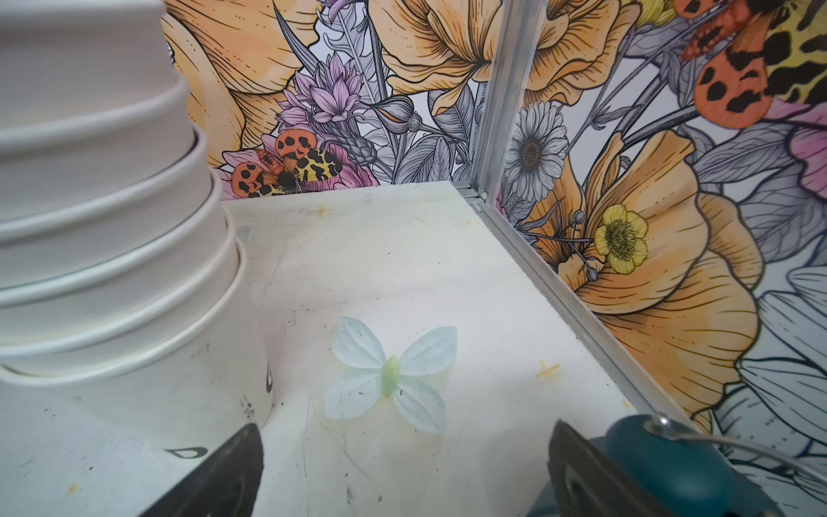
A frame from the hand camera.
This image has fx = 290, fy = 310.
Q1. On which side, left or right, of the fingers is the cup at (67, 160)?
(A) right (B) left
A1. (B)

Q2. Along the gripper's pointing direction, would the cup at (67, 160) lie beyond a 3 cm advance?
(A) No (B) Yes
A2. (A)

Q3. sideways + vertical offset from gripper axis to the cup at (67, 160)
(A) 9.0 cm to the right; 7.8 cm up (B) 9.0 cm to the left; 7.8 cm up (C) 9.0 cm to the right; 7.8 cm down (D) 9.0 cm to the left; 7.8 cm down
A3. (B)

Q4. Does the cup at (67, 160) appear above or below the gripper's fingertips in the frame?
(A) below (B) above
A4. (B)

